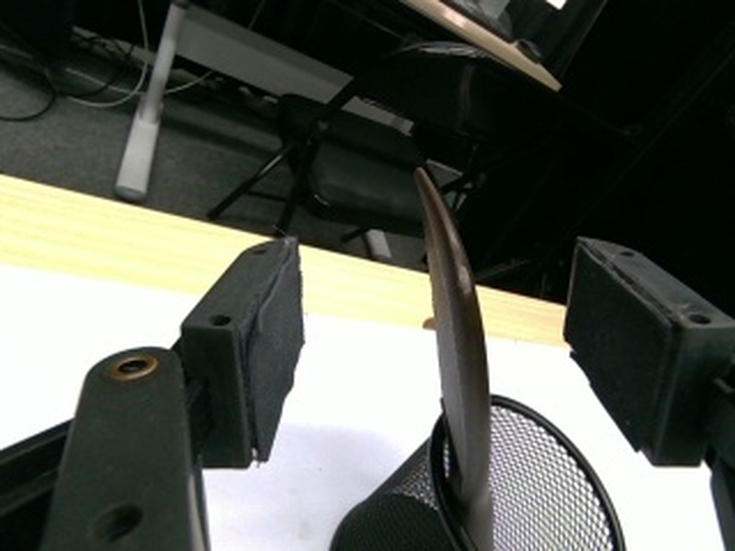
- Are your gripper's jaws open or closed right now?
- Open
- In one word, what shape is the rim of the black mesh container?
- Round
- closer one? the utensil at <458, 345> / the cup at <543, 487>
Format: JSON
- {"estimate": "utensil"}
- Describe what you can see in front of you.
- Between my two black gripper jaws, a brown, slender curved object stands in a black mesh holder on a white-topped table, with a black chair and another table behind it.
